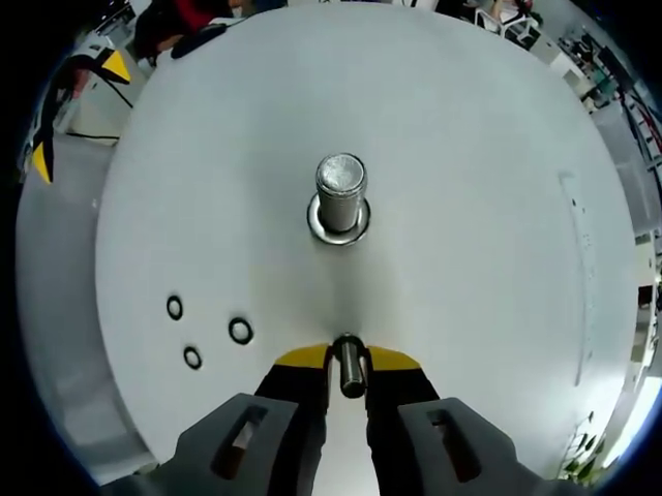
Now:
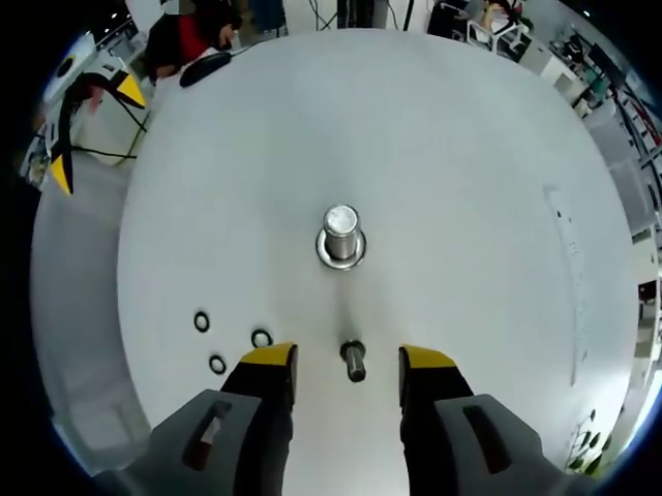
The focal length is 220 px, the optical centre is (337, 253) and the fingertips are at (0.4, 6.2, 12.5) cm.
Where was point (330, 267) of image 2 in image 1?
[324, 242]
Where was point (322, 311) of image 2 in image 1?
[312, 296]
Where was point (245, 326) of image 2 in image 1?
[222, 313]
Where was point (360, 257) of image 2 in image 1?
[362, 231]
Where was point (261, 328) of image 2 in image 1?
[239, 316]
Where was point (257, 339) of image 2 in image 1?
[235, 330]
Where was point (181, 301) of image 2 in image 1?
[158, 285]
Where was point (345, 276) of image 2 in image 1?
[343, 253]
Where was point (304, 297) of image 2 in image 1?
[292, 279]
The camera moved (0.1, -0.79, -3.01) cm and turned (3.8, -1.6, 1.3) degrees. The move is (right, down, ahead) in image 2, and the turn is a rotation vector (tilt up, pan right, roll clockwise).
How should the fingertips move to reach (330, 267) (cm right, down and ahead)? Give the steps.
Same point in image 1: (324, 242)
Lens distortion: small
Without the rotation = (324, 242) rotated by (-3.8, 1.6, -1.3) degrees = (330, 257)
Disparity in y = 257 - 267 = -10 px
Pixels from centre = 257 - 253 = 4 px
Depth = (focal length × move down - pixels from centre × move ahead) / disparity = (220 × (-0.79) - 4 × (-3.01)) / (-10) = (-173.8 - (-12.04)) / (-10) = -161.76 / (-10) = 16.2 cm
Right of the camera = (x - centre x) × depth / focal length = (330 - 337) × 16.2 / 220 = -0.5 cm
Down from the camera = (y - centre y) × depth / focal length = (267 - 253) × 16.2 / 220 = 1.0 cm
Offset = (right, down, depth) - fingertips = (-0.5, 1.0, 16.2) - (0.4, 6.2, 12.5) = (-0.9, -5.2, 3.7) cm
Would the fingertips close on that exact spot? no
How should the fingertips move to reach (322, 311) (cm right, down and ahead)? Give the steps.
Same point in image 1: (312, 296)
Lens distortion: small
Without the rotation = (312, 296) rotated by (-3.8, 1.6, -1.3) degrees = (319, 312)
Disparity in x = 319 - 322 = -3 px, too small to triangulate
Depth ≈ 16.3 cm
Right of the camera ≈ -1.2 cm
Down from the camera ≈ 4.5 cm
Offset = (right, down, depth) - fingertips = (-1.2, 4.5, 16.3) - (0.4, 6.2, 12.5) = (-1.6, -1.7, 3.8) cm
Would the fingertips close on that exact spot? no
